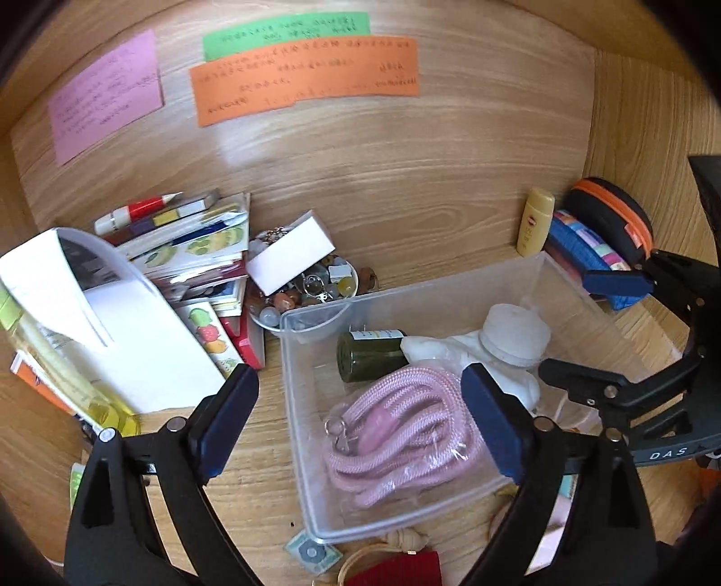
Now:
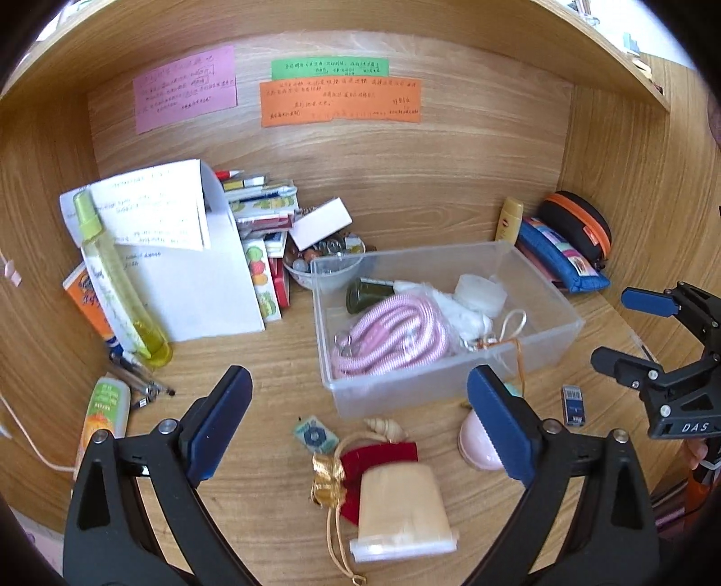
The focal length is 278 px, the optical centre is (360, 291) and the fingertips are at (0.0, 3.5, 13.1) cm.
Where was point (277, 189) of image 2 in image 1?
[221, 215]
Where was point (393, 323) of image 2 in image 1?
[404, 410]
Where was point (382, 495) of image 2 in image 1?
out of view
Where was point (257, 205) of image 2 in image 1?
[192, 248]
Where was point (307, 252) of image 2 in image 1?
[277, 297]
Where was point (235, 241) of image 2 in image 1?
[164, 311]
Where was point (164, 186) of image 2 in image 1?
[36, 275]
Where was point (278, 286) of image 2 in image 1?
[244, 349]
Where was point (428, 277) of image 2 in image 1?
[446, 311]
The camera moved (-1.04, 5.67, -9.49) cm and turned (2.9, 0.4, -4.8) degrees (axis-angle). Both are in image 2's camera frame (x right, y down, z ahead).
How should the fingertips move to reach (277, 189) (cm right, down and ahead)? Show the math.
In image 1: (221, 215)
Lens distortion: too large to triangulate
Estimated depth ≈ 27.9 cm
Right of the camera ≈ -9.0 cm
Down from the camera ≈ -11.2 cm
Offset = (right, down, depth) - fingertips = (-9.0, -11.2, 27.9) - (0.0, 3.5, 13.1) = (-9.0, -14.7, 14.8) cm
Between the fingers? no
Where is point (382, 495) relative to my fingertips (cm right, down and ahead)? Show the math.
In image 1: out of view, so can't triangulate
Estimated depth ≈ 13.7 cm
Right of the camera ≈ 1.4 cm
Down from the camera ≈ 12.5 cm
Offset = (right, down, depth) - fingertips = (1.4, 12.5, 13.7) - (0.0, 3.5, 13.1) = (1.4, 9.0, 0.6) cm
Between the fingers? no
